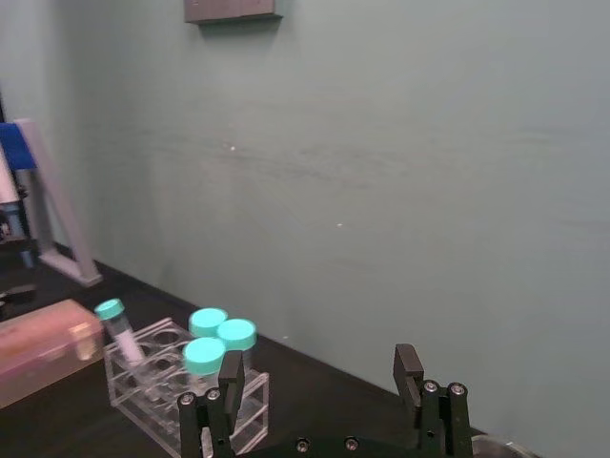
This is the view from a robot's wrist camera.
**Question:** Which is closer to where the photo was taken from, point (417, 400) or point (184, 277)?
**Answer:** Point (417, 400).

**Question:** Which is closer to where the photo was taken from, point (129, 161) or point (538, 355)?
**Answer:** Point (538, 355).

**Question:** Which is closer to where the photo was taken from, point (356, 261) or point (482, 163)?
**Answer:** Point (482, 163).

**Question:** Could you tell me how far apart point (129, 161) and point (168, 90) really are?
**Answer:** Around 30.2 cm.

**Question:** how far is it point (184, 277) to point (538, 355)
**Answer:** Around 97.1 cm.

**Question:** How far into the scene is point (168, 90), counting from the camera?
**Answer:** Around 101.3 cm.

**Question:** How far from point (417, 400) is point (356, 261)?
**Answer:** Around 71.8 cm.

